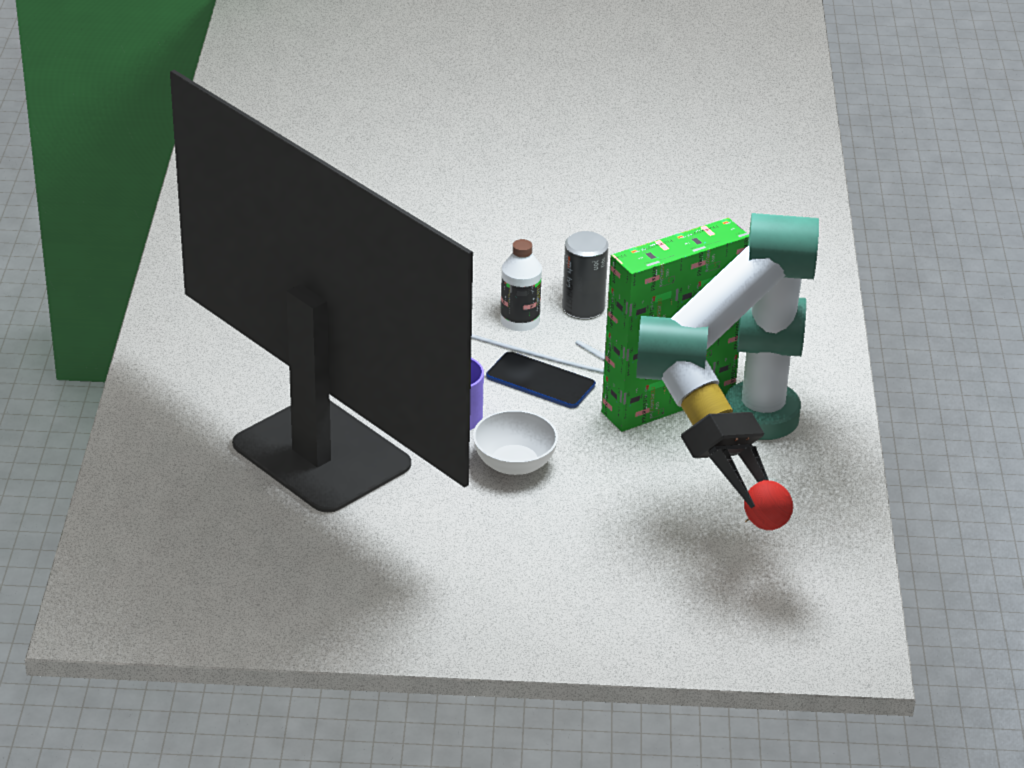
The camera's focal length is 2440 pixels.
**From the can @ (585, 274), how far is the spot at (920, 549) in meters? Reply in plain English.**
Best guess: 1.35 m.

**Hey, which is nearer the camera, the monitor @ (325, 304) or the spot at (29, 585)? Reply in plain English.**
The monitor @ (325, 304) is in front.

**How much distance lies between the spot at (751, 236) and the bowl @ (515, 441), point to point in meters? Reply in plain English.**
0.47 m or so.

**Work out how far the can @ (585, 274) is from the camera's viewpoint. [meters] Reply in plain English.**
I'd estimate 3.66 m.

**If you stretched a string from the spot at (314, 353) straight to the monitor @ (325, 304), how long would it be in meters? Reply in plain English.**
The distance is about 0.07 m.

